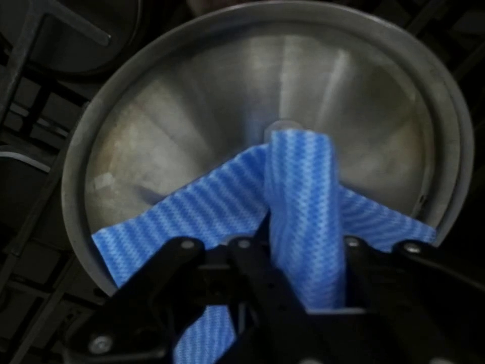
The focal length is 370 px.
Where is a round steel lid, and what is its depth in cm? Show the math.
Position in the image: (198, 146)
Edge pixels: (63, 167), (465, 103)
Apparent span = sqrt((465 - 63)**2 + (167 - 103)**2) = 407 px
Real span ~ 19.4 cm
Depth = focal length * real span / apparent span = 370 * 19.4 / 407 = 17.6 cm
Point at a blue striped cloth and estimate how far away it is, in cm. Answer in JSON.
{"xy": [304, 186], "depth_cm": 13.1}
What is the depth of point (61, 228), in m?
0.347
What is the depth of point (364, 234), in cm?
16.5
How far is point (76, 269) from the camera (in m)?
0.357
